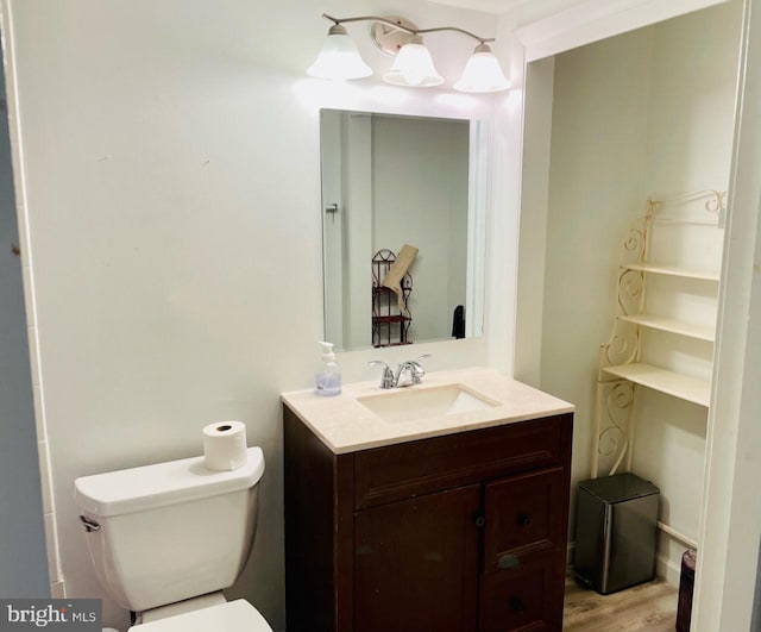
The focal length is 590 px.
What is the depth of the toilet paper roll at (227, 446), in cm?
168.4
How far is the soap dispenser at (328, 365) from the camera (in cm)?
197.9
